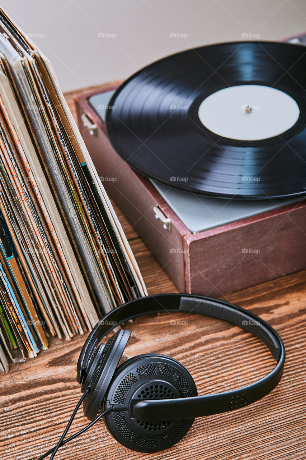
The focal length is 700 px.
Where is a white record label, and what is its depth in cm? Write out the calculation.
Pixel: (249, 112)
Edge pixels: (198, 113), (299, 111)
Span in pixels = √((299 − 198)² + (113 − 111)²) = 101 px
Physical span ≈ 10.2 cm
Depth = focal length × physical span / span in pixels = 700 × 10.2 / 101 = 70.7 cm
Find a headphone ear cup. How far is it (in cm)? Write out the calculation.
Pixel: (148, 387)
Edge pixels: (136, 450), (159, 354)
Span in pixels = √((159 − 136)² + (450 − 354)²) = 99 px
Physical span ≈ 7.3 cm
Depth = focal length × physical span / span in pixels = 700 × 7.3 / 99 = 51.6 cm
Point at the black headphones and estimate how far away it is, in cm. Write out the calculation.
Pixel: (161, 380)
Edge pixels: (84, 399), (281, 341)
Span in pixels = √((281 − 84)² + (399 − 341)²) = 205 px
Physical span ≈ 15.3 cm
Depth = focal length × physical span / span in pixels = 700 × 15.3 / 205 = 52.2 cm
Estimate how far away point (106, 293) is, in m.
0.642
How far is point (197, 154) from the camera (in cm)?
66.6
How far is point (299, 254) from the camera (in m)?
0.681
